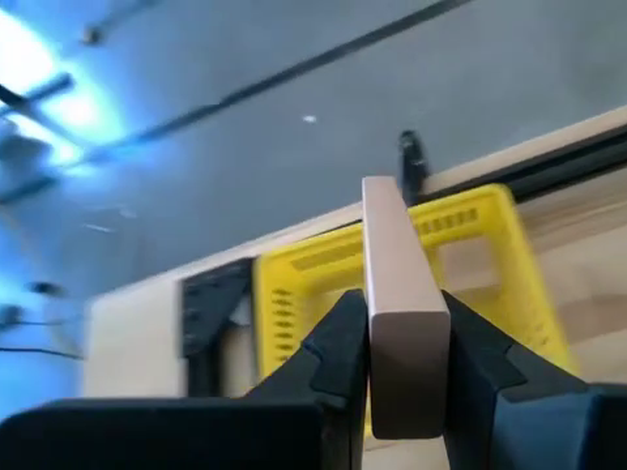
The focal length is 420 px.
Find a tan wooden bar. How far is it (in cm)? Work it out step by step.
Location: (397, 294)
Endpoints: (368, 309), (445, 305)
Size in pixels = √((445 − 368)² + (309 − 305)²) = 77 px
True size ≈ 1.4 cm
Distance from the camera = focal length × true size ÷ size in pixels = 420 × 1.4 ÷ 77 = 7.6 cm
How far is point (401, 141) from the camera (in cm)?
28.9
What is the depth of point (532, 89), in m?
1.30
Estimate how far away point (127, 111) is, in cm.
197.5
